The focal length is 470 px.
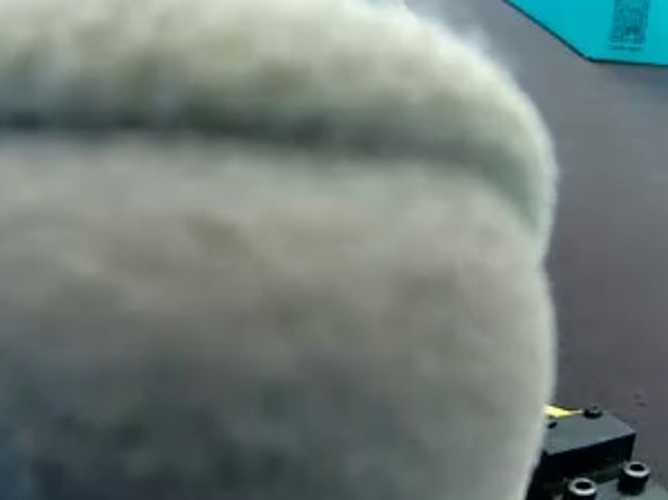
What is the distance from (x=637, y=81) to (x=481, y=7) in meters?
0.219

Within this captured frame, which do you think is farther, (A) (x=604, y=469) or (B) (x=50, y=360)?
(A) (x=604, y=469)

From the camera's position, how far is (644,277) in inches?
6.32

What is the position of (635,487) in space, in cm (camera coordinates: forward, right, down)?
(5.9, 5.1, 4.0)

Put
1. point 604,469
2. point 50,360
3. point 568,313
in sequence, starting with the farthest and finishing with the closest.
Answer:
point 568,313 > point 604,469 > point 50,360

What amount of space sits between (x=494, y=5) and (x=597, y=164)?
0.343 meters

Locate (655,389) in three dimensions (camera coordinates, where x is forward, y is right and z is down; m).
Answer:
(0.124, 0.107, 0.047)

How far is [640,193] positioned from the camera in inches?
7.91

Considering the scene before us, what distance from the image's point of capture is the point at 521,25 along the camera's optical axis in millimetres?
405

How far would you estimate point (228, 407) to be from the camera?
36 mm

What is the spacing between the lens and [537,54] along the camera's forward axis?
34.1 centimetres

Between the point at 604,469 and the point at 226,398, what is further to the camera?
the point at 604,469

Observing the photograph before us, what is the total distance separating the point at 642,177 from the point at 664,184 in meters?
0.014

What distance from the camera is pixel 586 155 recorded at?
8.94 inches

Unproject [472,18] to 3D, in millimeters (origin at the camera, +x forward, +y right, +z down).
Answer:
(421, 145, -230)

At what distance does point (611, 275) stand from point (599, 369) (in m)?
0.046

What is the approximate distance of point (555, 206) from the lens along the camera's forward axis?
0.196 metres

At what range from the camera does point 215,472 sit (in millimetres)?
36

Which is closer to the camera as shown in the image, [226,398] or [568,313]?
[226,398]

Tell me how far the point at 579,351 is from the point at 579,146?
5.58 inches

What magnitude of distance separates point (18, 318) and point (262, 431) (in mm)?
23

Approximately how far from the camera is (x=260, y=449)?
3.7 centimetres

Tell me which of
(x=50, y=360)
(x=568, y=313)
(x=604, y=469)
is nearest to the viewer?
(x=50, y=360)
